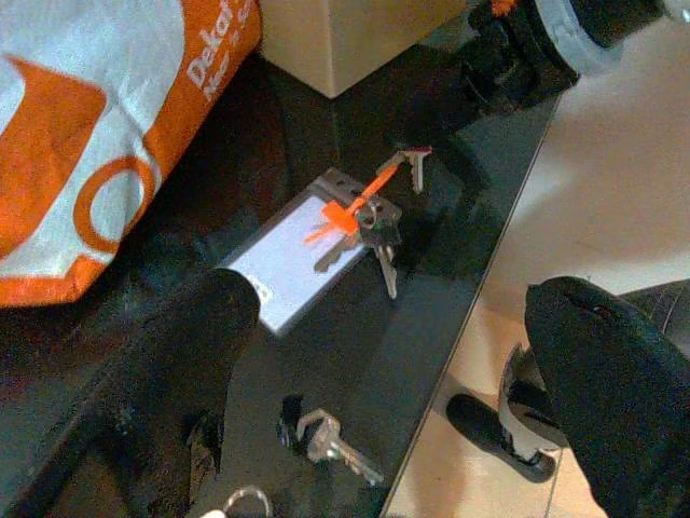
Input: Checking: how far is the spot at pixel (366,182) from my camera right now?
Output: About 26 cm
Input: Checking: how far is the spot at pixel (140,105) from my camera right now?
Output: About 22 cm
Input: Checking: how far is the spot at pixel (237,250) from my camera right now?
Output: About 23 cm
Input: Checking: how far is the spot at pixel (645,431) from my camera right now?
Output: About 6 cm
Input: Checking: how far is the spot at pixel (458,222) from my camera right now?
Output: About 24 cm
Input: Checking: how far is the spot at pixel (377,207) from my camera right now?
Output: About 24 cm
